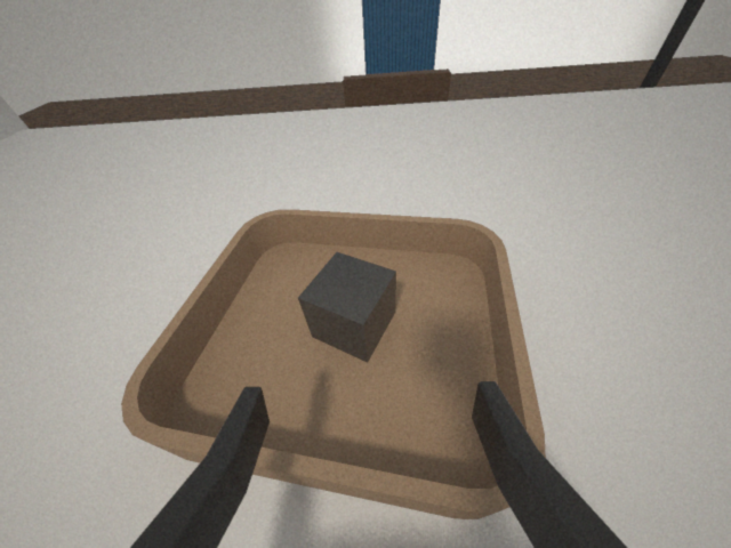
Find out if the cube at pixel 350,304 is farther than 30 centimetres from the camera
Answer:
no
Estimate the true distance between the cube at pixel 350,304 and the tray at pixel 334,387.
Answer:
5.4 centimetres
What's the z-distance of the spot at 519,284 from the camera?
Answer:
23.0 centimetres
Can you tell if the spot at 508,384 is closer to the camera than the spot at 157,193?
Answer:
yes
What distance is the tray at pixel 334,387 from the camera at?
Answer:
18.0 centimetres
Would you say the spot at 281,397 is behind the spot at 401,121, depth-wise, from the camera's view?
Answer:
no
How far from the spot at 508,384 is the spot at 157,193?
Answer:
41.9 centimetres
